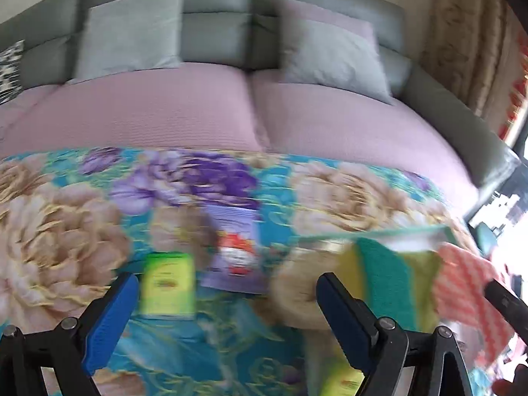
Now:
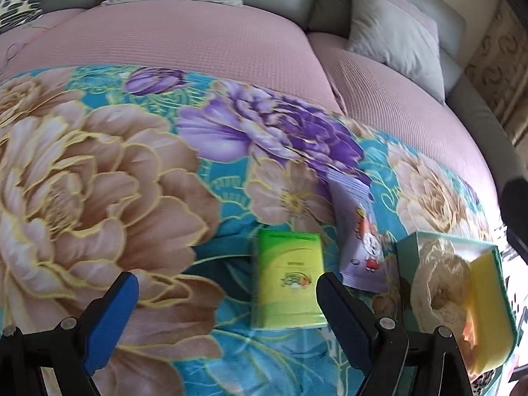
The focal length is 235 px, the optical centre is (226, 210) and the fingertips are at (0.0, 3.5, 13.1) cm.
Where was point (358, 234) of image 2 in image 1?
[216, 249]
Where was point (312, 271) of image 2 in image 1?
[178, 277]
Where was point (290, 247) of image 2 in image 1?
[163, 263]
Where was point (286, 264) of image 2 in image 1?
[158, 274]
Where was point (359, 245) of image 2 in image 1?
[215, 257]
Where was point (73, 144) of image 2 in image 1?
[49, 214]
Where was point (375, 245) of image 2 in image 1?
[242, 255]
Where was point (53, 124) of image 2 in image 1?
[36, 201]
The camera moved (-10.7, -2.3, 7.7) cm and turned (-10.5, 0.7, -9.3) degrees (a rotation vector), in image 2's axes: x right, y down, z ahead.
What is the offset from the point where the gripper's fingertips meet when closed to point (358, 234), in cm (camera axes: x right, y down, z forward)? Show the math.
Same point in image 1: (216, 249)
Lens distortion: too large to triangulate
Depth by eye ≈ 14.8 cm
Right of the camera ≈ 9.5 cm
Down from the camera ≈ 1.6 cm
From the fingertips = (right, down, depth) - fingertips = (9.5, 1.6, 14.8) - (0.0, 3.5, 13.1) = (9.5, -1.9, 1.7) cm
Between the fingers? no
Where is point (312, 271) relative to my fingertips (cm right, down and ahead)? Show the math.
Same point in image 1: (178, 277)
Lens distortion: small
Without the rotation = (178, 277) rotated by (10.5, -0.7, 9.3) degrees = (170, 224)
Parallax in x = 170 - 312 = -142 px
Pixels from centre = 170 - 226 = -56 px
Depth = (focal length * move right - pixels from centre * move ahead) / parallax = (235 * (-10.7) - (-56) * 7.7) / (-142) = (-2514.5 - (-431.2)) / (-142) = -2083.3 / (-142) = 14.7 cm
Right of the camera ≈ 5.8 cm
Down from the camera ≈ 4.0 cm
From the fingertips = (right, down, depth) - fingertips = (5.8, 4.0, 14.7) - (0.0, 3.5, 13.1) = (5.8, 0.5, 1.6) cm
Between the fingers? no
